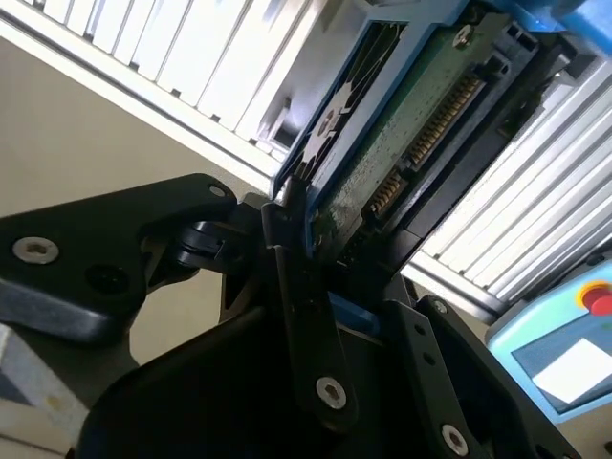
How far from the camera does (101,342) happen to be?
6.5 cm

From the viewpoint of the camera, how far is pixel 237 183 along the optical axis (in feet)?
1.295

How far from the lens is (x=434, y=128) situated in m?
0.100

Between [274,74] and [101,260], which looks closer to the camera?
[101,260]

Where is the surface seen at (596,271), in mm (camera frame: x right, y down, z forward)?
(301, 45, 386)

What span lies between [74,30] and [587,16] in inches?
14.86

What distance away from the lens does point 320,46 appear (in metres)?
0.313

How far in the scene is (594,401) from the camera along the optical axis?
1.613 ft

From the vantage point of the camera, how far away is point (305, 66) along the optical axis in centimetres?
32.3

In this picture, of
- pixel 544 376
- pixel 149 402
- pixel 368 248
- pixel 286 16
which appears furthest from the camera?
pixel 544 376

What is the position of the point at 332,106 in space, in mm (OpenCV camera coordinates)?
(13, -55, 173)

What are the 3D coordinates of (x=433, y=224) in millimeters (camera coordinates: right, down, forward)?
(37, -1, 107)

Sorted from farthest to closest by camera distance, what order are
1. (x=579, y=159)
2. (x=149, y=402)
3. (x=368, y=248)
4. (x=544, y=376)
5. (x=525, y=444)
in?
1. (x=544, y=376)
2. (x=579, y=159)
3. (x=368, y=248)
4. (x=525, y=444)
5. (x=149, y=402)

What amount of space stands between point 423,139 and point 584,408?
0.587m

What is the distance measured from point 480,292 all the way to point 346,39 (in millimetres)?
322

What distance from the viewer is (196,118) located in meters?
0.363

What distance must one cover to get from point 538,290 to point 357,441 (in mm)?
462

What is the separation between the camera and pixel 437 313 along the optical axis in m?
0.113

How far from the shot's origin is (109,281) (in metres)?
0.068

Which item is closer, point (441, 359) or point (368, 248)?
point (441, 359)

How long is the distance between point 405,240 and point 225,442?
0.238ft

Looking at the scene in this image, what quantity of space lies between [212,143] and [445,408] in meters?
0.343

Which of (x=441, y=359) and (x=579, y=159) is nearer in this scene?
(x=441, y=359)
